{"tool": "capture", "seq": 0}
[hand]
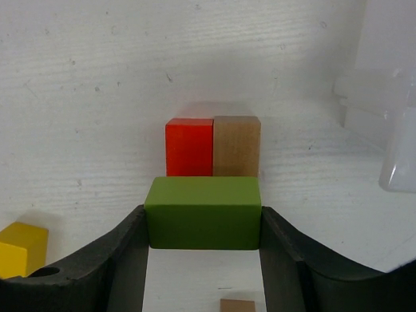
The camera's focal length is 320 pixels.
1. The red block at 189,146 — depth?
Around 16.9cm.
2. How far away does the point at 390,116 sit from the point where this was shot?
I'd estimate 11.1cm.
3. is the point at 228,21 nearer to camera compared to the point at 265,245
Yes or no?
no
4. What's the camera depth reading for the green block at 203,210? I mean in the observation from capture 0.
I'd estimate 13.3cm.
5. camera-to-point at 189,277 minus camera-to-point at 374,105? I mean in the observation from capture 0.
The point at 189,277 is 9.7cm farther back.
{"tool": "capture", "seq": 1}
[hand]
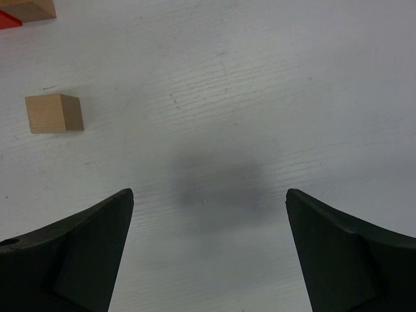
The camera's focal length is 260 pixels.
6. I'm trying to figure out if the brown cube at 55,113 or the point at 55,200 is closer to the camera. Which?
The brown cube at 55,113 sits closer.
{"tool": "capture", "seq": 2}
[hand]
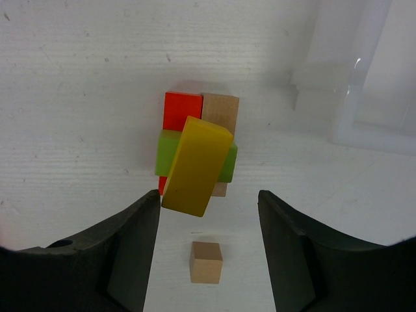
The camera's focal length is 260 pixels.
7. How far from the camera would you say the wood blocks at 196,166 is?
13.9cm, roughly.
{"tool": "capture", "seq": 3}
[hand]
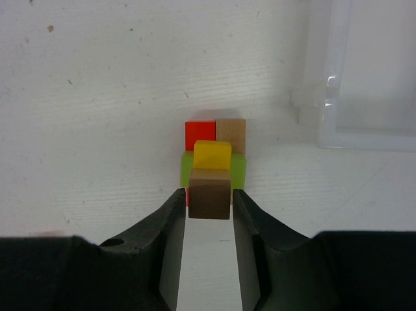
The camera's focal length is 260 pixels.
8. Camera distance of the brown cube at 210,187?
14.5cm from the camera.
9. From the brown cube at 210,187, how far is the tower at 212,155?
Close to 3.0cm.
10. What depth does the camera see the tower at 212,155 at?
About 16.9cm from the camera.
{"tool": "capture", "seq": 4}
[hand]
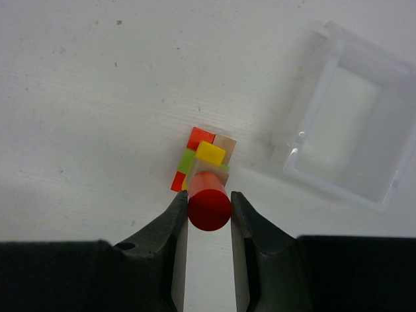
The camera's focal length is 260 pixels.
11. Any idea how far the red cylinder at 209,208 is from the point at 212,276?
They're about 22.6cm apart.
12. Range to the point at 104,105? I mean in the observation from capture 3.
23.5cm or so.
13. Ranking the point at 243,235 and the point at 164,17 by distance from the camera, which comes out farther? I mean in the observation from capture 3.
I think the point at 164,17.
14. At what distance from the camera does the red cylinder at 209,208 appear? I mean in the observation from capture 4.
That's 13.5cm.
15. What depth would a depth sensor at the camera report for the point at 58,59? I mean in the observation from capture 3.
Roughly 22.9cm from the viewpoint.
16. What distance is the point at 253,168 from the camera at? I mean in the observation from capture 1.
19.1cm or so.
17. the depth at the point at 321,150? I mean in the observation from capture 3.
23.9cm.
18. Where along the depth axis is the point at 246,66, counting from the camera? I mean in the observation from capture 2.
Roughly 19.2cm from the viewpoint.
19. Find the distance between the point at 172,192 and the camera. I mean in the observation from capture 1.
It's about 19.5cm away.
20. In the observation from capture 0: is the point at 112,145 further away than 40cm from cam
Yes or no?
no
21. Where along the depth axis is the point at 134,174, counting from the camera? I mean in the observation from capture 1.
The point at 134,174 sits about 19.5cm away.
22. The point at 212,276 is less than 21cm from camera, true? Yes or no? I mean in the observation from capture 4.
no
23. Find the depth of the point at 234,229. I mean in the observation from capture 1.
Looks like 19.7cm.
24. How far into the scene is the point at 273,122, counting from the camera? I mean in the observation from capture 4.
32.0cm from the camera.
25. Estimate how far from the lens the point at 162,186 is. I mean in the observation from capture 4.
Depth: 31.2cm.
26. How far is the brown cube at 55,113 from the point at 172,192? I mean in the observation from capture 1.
I get 9.6cm.
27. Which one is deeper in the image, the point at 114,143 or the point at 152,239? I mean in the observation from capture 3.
It's the point at 114,143.
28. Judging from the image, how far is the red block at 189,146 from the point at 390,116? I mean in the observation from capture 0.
They're about 9.5cm apart.
